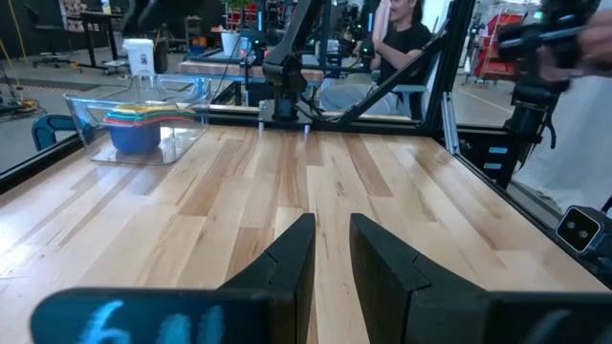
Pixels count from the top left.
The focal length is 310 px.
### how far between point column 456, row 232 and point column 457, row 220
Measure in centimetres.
Estimated: 3.3 centimetres.

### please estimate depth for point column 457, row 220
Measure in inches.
Maybe 17.0 inches.

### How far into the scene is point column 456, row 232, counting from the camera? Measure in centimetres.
Looks like 40.5 centimetres.

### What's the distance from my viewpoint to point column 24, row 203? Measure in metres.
The depth is 0.392 metres.

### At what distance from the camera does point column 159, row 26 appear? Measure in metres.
Around 0.442 metres.

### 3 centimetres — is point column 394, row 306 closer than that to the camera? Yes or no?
No.

